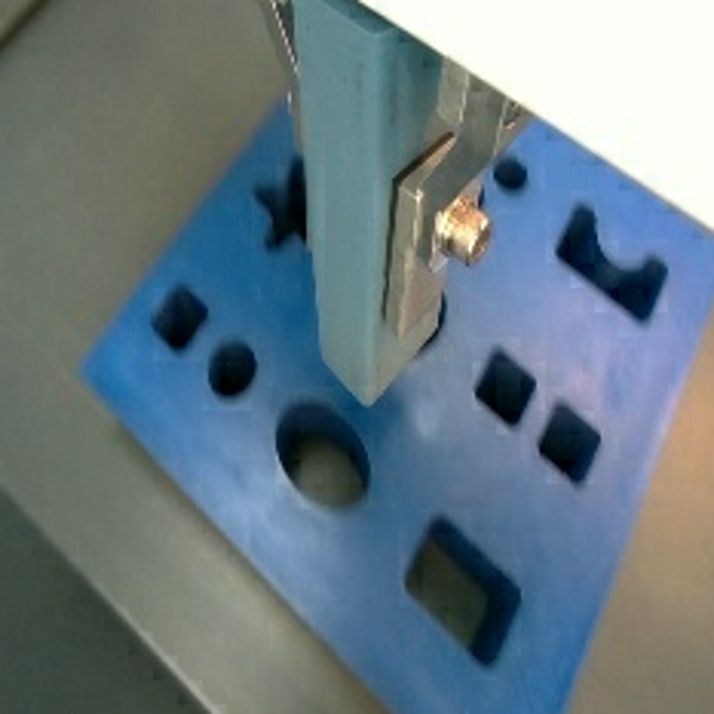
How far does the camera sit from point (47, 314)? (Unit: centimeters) It's 27.6 cm away.
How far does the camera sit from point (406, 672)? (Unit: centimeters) It's 18.3 cm away.
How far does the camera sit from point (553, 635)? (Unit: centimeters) It's 18.9 cm away.
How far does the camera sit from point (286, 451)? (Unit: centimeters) It's 23.8 cm away.
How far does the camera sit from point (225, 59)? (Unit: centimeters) It's 33.7 cm away.
